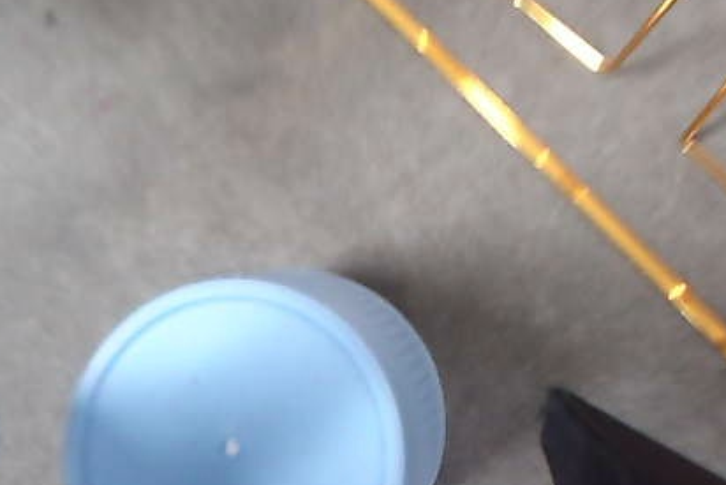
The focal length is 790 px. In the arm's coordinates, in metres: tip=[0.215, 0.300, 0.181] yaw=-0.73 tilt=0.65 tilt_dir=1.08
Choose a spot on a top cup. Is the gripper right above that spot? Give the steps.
Top cup: at (235, 450)
Spot straight below the gripper: (287, 419)
Offset right in the picture ≈ -0.009 m
Offset up in the picture ≈ -0.005 m
Picture right, in the arm's axes = (cos(yaw), sin(yaw)) = (cos(-0.73), sin(-0.73)) = (0.745, -0.667)
Picture up, in the arm's axes = (-sin(yaw), cos(yaw)) = (0.667, 0.745)
Move = offset right × picture right + offset up × picture up = -0.009 × (0.745, -0.667) + (-0.005) × (0.667, 0.745) = (-0.010, 0.002) m
Target = tip + move = (0.215, 0.300) + (-0.010, 0.002) = (0.205, 0.302) m
Length of the move = √((-0.010)² + 0.002²) = 0.010 m
Lined up (within 0.02 m)? 0.010 < 0.02, so yes
